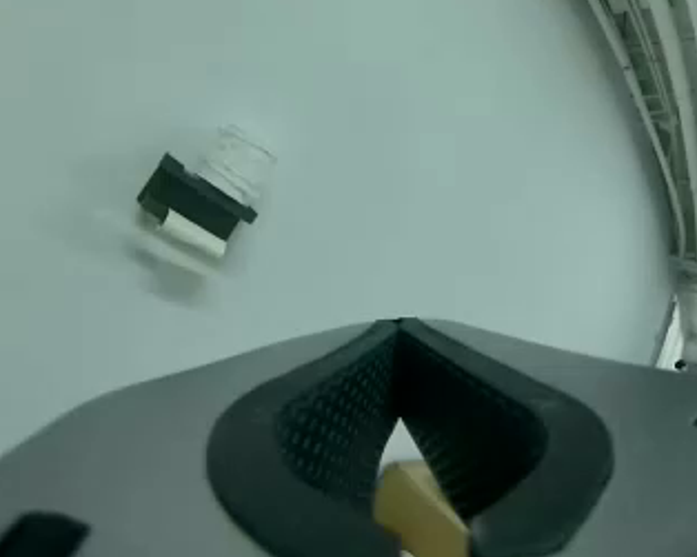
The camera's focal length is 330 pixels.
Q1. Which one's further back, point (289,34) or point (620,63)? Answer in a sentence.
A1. It's point (620,63).

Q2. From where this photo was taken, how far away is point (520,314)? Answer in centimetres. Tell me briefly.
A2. About 111.7 cm.

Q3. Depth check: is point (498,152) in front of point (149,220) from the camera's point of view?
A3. No.

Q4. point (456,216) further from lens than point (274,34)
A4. Yes.

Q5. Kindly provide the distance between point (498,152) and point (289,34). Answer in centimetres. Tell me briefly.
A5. About 64.1 cm.

